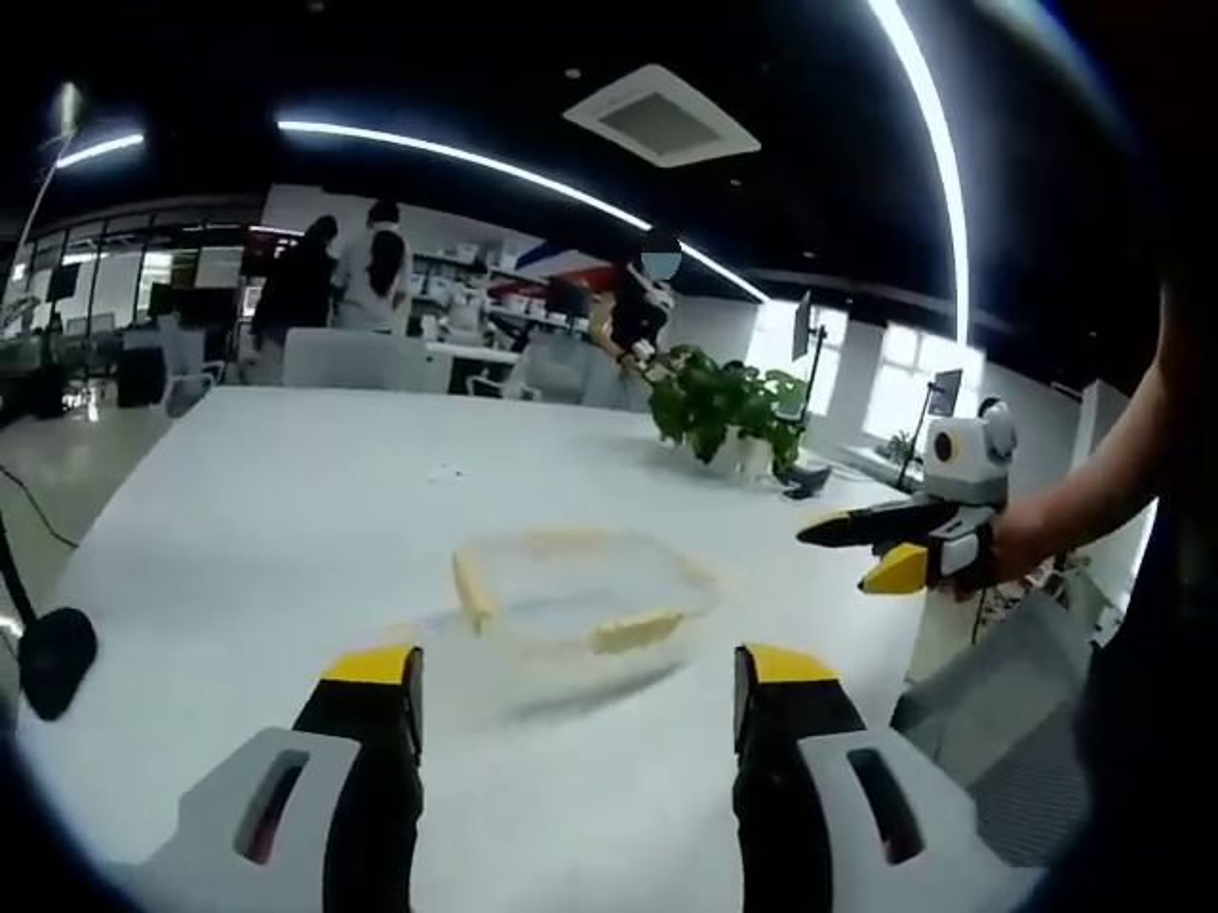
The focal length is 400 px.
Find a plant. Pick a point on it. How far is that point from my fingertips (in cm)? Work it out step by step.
Where the fingertips would meet: at (587, 616), depth ≈ 12.4 cm
Plant: at (699, 400), depth ≈ 82.2 cm
Ahead = object depth − fingertip depth = 82.2 − 12.4 = 69.8 cm
Right of the fingertips ≈ 22.1 cm
Down from the fingertips ≈ -17.7 cm
Distance = √(ahead² + right² + down²) = √(69.8² + 22.1² + (-17.7)²) = 75.3 cm
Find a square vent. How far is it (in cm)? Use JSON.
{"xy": [678, 124], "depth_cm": 193.8}
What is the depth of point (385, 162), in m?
3.342
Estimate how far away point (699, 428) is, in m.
0.855
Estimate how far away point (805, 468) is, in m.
0.995
